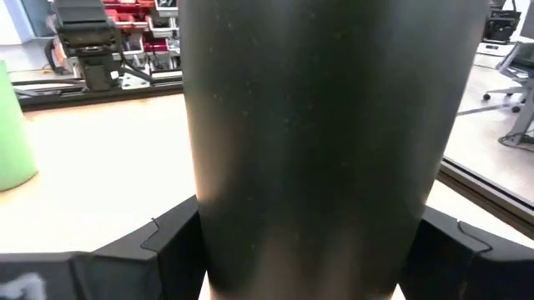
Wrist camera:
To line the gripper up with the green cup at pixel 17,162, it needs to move 26.8 centimetres left.
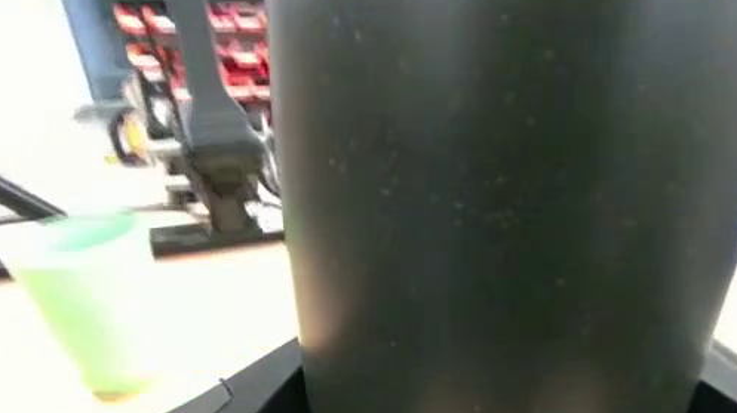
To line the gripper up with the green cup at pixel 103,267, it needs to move 22.2 centimetres left.
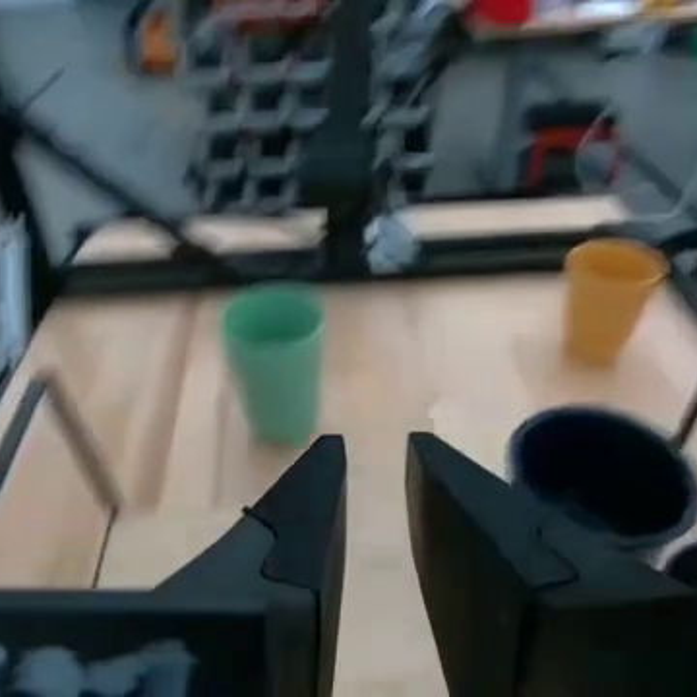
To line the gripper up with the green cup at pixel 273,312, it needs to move 4.4 centimetres left.
